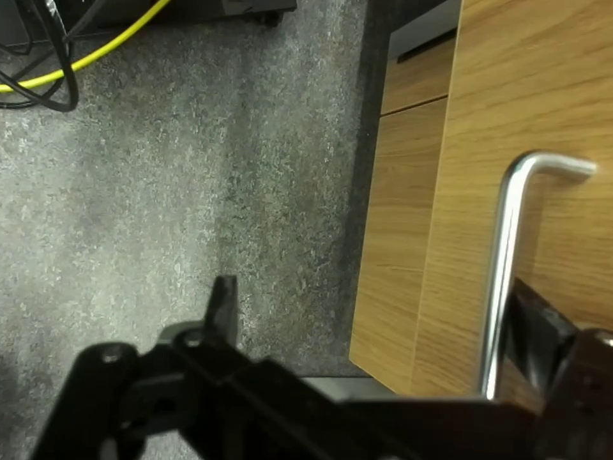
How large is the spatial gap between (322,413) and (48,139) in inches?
32.24

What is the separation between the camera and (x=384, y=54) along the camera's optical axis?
3.127 feet

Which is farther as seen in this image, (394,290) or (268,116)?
(268,116)

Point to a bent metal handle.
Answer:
(505, 243)

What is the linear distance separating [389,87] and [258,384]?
0.788 metres

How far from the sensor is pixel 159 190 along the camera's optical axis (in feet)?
2.675

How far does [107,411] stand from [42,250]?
0.796 metres

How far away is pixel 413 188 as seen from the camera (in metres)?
0.715

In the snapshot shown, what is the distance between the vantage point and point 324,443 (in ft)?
0.247

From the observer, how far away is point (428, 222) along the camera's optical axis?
67.1cm

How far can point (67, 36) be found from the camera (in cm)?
64.0

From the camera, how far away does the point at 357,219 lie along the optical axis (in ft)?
3.096

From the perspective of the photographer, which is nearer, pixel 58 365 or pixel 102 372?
pixel 102 372

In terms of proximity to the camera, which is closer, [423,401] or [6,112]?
[423,401]

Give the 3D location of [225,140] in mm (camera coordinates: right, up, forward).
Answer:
(-148, 164, 847)

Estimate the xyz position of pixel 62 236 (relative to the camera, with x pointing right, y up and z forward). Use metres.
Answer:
(-0.419, -0.010, 0.774)

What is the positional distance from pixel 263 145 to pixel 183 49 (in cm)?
21.8

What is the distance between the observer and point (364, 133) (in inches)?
37.09
